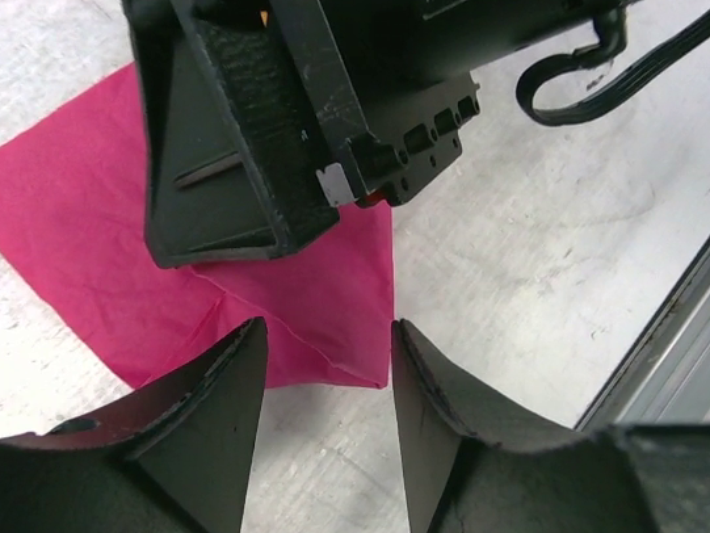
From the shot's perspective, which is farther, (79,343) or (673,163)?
(673,163)

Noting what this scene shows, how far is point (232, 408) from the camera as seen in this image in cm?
10.4

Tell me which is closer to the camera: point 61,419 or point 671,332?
point 61,419

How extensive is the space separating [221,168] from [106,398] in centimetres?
11.5

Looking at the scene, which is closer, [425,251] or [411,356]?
[411,356]

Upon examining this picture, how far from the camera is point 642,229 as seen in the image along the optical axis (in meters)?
0.264

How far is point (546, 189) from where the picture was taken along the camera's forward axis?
0.827 ft

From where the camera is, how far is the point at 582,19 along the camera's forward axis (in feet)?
0.326

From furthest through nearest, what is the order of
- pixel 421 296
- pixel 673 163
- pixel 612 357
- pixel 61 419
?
pixel 673 163, pixel 612 357, pixel 421 296, pixel 61 419

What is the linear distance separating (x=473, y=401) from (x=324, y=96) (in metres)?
0.063

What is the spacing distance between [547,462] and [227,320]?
177 millimetres

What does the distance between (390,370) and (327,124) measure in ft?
0.455

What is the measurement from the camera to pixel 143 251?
0.202m

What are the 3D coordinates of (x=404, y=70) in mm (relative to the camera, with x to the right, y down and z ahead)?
(11, -43, 112)

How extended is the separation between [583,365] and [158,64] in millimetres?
222

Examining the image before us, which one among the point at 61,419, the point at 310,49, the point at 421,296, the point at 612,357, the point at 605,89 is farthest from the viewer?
the point at 612,357

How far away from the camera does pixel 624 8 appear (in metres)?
0.099

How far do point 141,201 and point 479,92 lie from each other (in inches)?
6.40

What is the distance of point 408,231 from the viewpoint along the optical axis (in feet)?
0.763

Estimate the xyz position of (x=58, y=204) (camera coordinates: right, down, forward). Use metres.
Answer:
(-0.115, -0.024, 0.197)

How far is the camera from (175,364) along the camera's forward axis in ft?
0.661

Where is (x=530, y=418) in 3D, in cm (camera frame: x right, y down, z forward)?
(2.7, 2.3, 7.9)

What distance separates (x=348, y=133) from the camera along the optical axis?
10.2 centimetres
